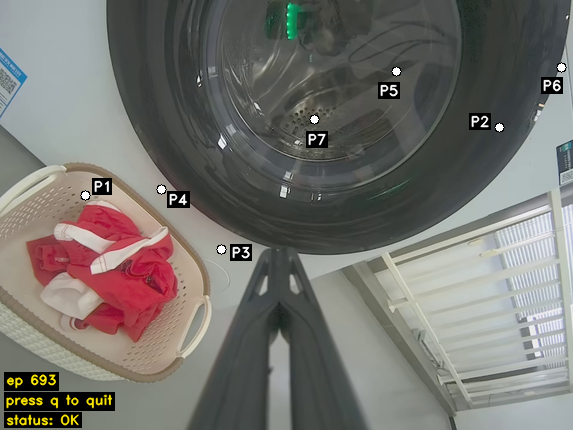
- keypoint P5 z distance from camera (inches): 13.8
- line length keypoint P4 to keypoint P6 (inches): 20.4
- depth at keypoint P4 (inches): 17.2
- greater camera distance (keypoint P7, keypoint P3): keypoint P3
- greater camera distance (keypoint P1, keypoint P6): keypoint P1
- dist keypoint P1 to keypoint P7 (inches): 13.5
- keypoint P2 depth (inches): 12.3
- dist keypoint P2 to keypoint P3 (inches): 16.3
